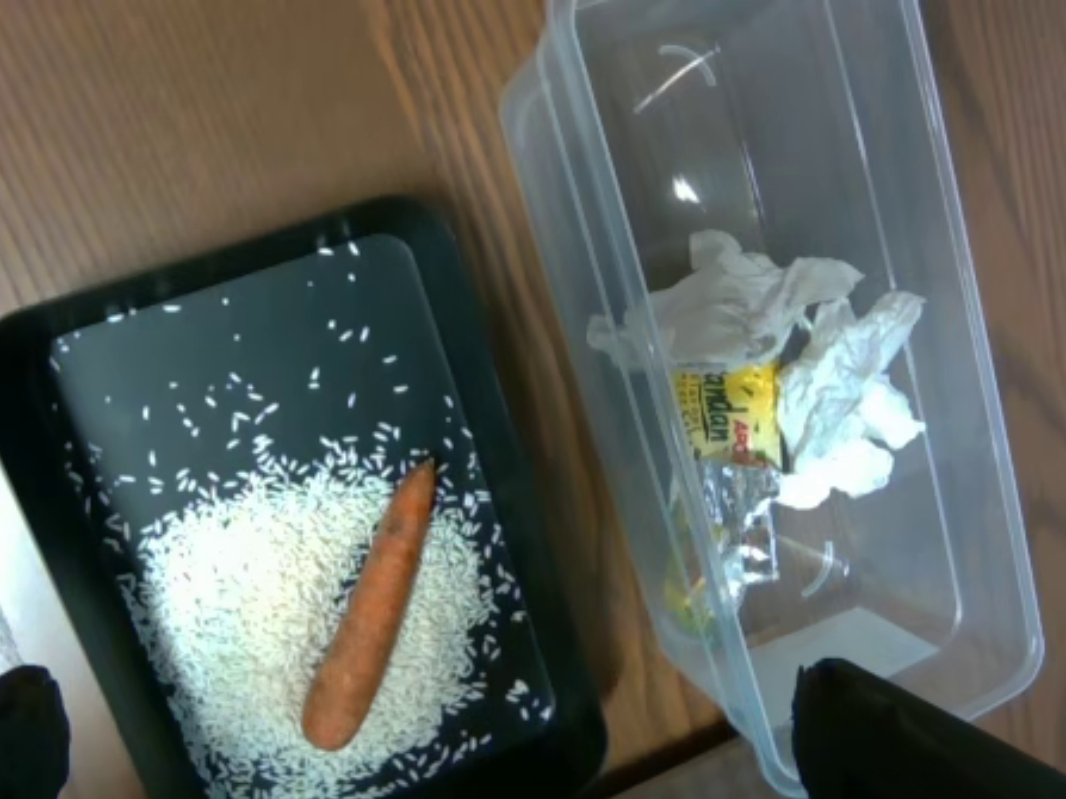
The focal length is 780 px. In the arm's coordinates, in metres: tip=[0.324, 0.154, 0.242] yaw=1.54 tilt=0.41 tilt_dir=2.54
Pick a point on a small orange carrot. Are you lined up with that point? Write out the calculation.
Small orange carrot: pixel (351, 671)
Spot straight below the gripper: (289, 444)
Gap right in the picture ≈ 0.023 m
Gap up in the picture ≈ -0.093 m
Picture right, in the arm's axes = (cos(yaw), sin(yaw)) = (cos(1.54), sin(1.54)) = (0.031, 1.000)
Picture up, in the arm's axes = (-sin(yaw), cos(yaw)) = (-1.000, 0.031)
Move = gap right × picture right + gap up × picture up = 0.023 × (0.031, 1.000) + (-0.093) × (-1.000, 0.031) = (0.094, 0.020) m
Goal = tip + move = (0.324, 0.154) + (0.094, 0.020) = (0.418, 0.174) m
Distance to move = √(0.094² + 0.020²) = 0.096 m
Lined up (within 0.02 m)? 0.096 ≥ 0.02, so no
